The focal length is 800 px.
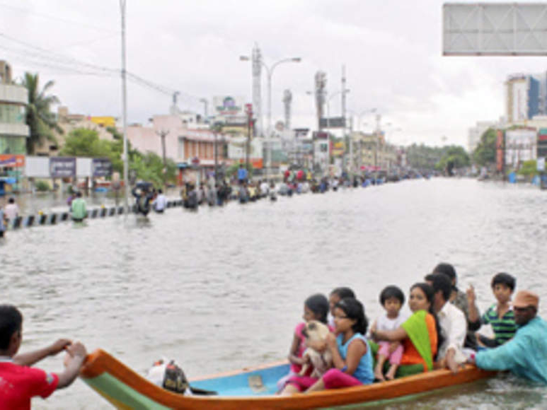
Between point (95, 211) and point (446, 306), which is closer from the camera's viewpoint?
point (446, 306)

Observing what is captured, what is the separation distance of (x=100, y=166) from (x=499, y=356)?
189 ft

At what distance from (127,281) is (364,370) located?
8710mm

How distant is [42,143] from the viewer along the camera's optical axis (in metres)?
72.8

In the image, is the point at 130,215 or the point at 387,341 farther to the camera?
the point at 130,215

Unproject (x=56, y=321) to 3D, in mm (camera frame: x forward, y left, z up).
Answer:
(10934, 2994, -1619)

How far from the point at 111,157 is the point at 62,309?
210 feet

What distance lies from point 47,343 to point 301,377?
4.20 meters

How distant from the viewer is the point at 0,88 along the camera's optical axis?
206 feet

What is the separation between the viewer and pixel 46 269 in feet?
53.6

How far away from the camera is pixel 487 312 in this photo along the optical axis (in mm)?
8202

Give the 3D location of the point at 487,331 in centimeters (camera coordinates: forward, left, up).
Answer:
(1057, -283, -167)

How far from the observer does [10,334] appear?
451 centimetres

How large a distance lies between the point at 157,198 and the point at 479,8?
1634 centimetres

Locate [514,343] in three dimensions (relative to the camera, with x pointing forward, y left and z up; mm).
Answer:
(7476, -2247, -1293)

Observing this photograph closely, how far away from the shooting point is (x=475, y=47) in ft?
96.7

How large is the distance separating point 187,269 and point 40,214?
561 inches

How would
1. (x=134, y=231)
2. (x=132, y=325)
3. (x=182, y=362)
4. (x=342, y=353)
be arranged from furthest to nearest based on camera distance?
1. (x=134, y=231)
2. (x=132, y=325)
3. (x=182, y=362)
4. (x=342, y=353)

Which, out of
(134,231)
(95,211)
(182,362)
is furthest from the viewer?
(95,211)

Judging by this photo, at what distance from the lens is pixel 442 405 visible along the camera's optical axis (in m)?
7.38

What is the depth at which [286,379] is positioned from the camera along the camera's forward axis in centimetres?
689

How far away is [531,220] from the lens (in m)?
29.5
